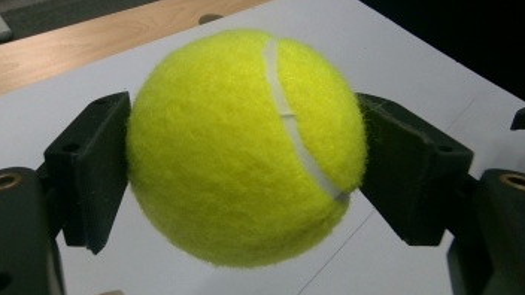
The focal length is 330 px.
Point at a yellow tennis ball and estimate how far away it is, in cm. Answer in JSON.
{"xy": [246, 146], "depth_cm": 6.1}
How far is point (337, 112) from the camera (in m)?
0.068
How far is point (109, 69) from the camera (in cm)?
34.8
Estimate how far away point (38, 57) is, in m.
0.372
